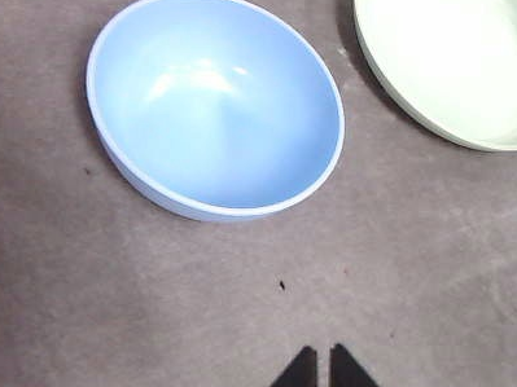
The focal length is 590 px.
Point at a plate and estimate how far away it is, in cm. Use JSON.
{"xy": [464, 40], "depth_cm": 49.0}
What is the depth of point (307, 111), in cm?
35.3
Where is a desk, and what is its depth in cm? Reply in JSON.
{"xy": [57, 339], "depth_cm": 28.4}
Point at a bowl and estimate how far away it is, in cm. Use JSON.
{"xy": [214, 104], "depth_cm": 35.8}
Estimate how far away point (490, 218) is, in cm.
42.7
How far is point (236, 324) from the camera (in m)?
0.321
